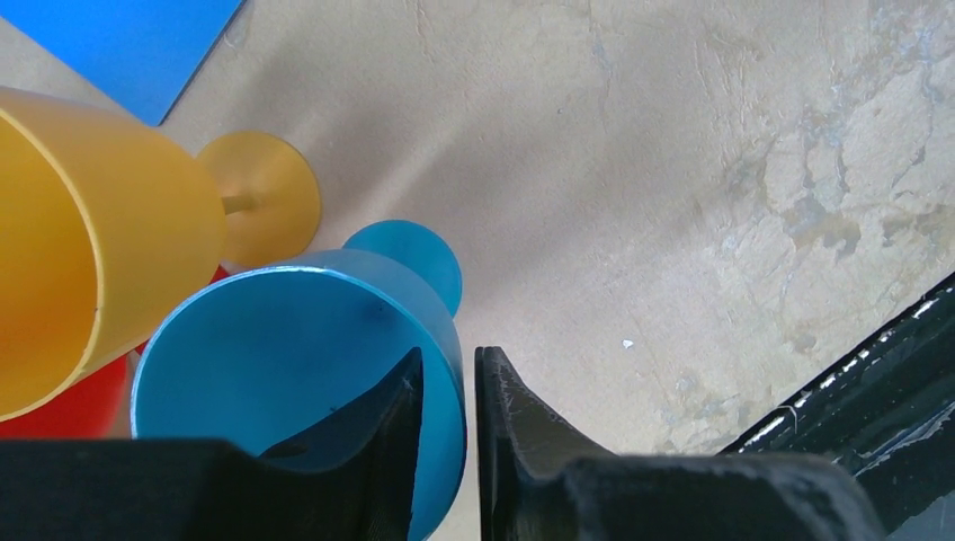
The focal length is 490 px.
Q1. A gripper sweeps horizontally across the image from the left edge to the right edge. Which does it pass first, the yellow cup near (110,203) or the blue cup near (286,338)?
A1. The yellow cup

Q2. Sweeping a sheet leftward across the whole view, which ends up covered first: the yellow cup near (110,203) or the blue cup near (286,338)?
A2. The blue cup

Q3. First claim: the yellow cup near (110,203) is closer to the camera than the blue cup near (286,338). Second claim: the blue cup near (286,338) is closer to the camera than the yellow cup near (110,203). Which should be rejected, the second claim or the first claim?
A3. The second claim

Q4. In top-left-origin pixel coordinates, is the y of the yellow cup near (110,203) minus the y of the blue cup near (286,338) negative or positive?
A4. Negative

